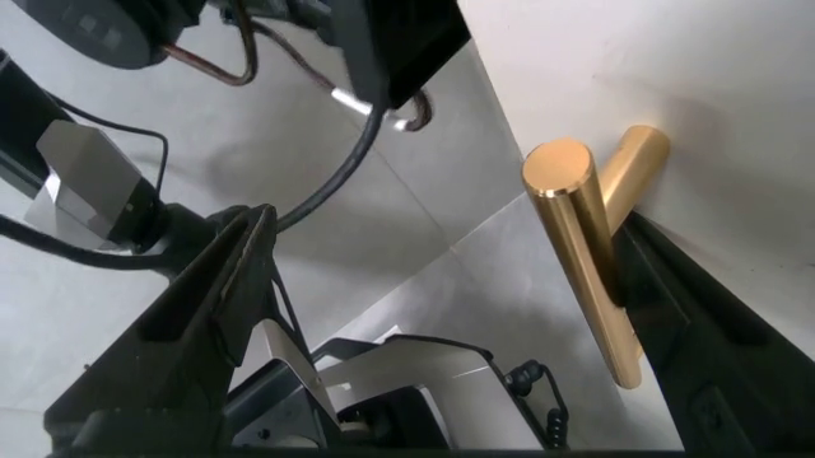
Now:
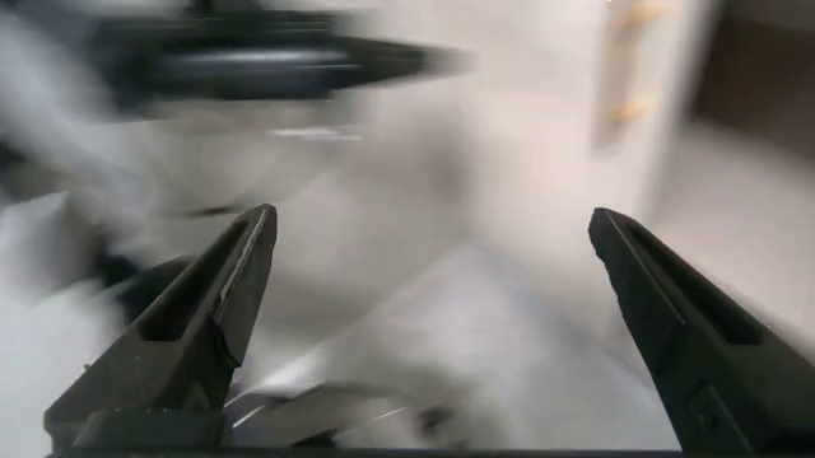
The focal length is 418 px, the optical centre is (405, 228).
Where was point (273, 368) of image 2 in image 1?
[360, 307]
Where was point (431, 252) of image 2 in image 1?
[524, 174]
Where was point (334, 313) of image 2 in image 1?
[418, 248]
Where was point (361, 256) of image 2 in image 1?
[440, 185]
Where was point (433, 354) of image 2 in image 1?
[530, 291]
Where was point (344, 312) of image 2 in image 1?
[429, 246]
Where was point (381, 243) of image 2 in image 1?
[463, 168]
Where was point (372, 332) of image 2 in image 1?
[461, 267]
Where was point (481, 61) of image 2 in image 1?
out of view
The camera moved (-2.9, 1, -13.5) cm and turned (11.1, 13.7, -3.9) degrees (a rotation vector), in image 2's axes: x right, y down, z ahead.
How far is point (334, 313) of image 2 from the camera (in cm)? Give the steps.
Same point in image 1: (418, 248)
Lens distortion: small
Without the rotation = (418, 248) rotated by (-11.1, -13.7, 3.9) degrees = (311, 330)
Shift in x = 311 − 334 = -23 px
Pixels from centre = 311 − 405 = -94 px
Depth = (focal length × move right − pixels from centre × move ahead) ÷ shift = (418 × (-2.9) − (-94) × (-13.5)) ÷ (-23) = (-1212.2 − 1269) ÷ (-23) = -2481.2 ÷ (-23) = 107.9 cm
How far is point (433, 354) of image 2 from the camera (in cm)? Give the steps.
Same point in image 1: (530, 291)
Lens distortion: small
Without the rotation = (530, 291) rotated by (-11.1, -13.7, 3.9) degrees = (423, 378)
Shift in y = 378 − 354 = 24 px
Pixels from centre = 378 − 228 = 150 px
Depth = (focal length × move down − pixels from centre × move ahead) ÷ shift = (418 × 1 − 150 × (-13.5)) ÷ 24 = (418 − (-2025)) ÷ 24 = 2443 ÷ 24 = 101.8 cm
